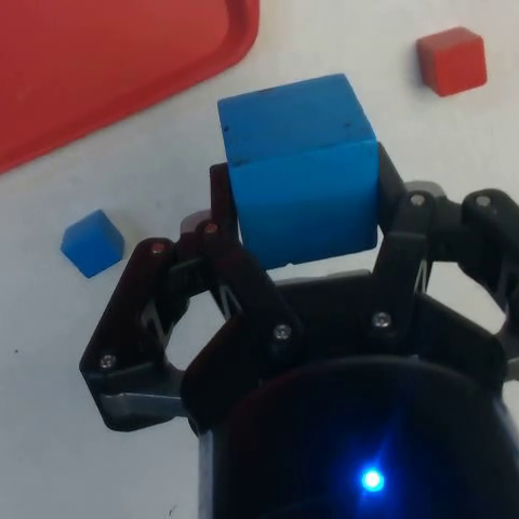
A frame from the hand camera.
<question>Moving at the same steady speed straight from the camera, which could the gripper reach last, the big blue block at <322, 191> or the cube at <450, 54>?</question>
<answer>The cube</answer>
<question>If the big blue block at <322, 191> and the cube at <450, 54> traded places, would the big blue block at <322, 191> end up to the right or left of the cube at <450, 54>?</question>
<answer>Right</answer>
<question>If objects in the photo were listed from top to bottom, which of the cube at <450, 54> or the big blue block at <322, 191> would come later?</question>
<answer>The big blue block</answer>
